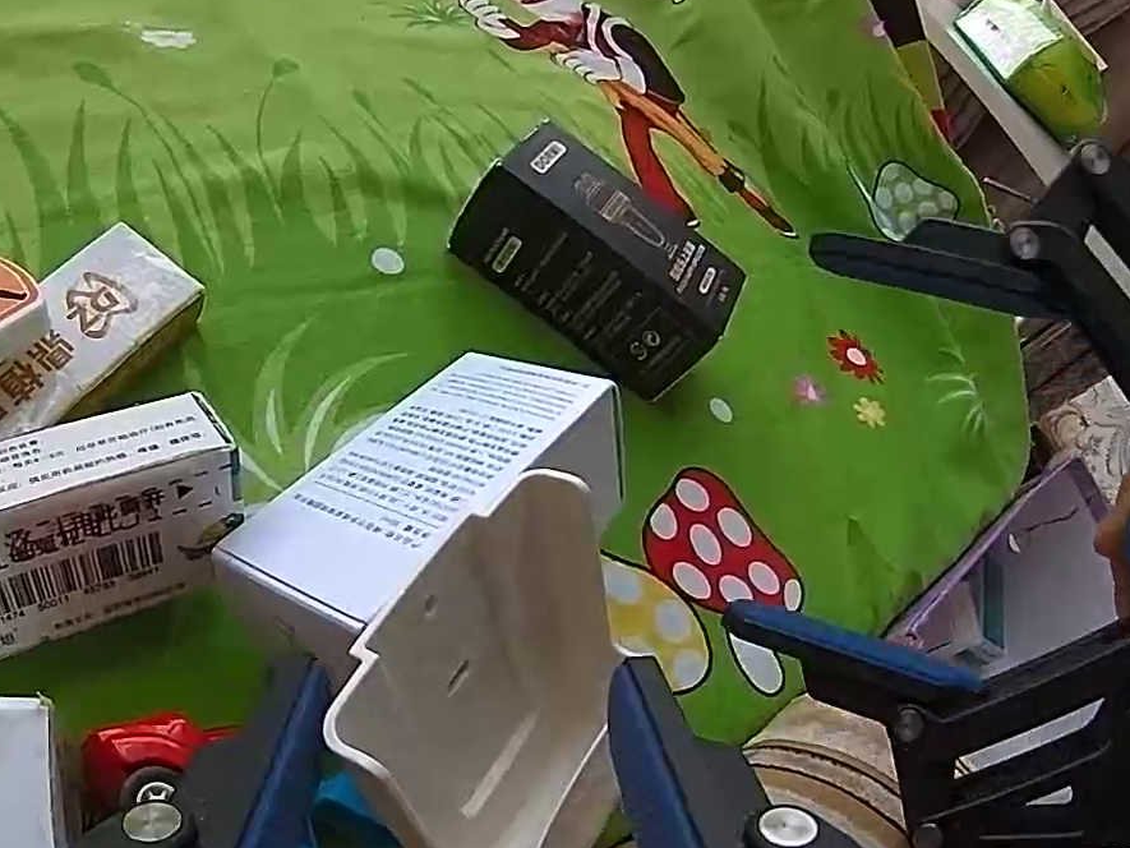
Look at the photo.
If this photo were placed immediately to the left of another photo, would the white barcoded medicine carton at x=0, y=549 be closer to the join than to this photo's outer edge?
no

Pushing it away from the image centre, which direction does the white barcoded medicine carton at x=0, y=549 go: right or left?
left

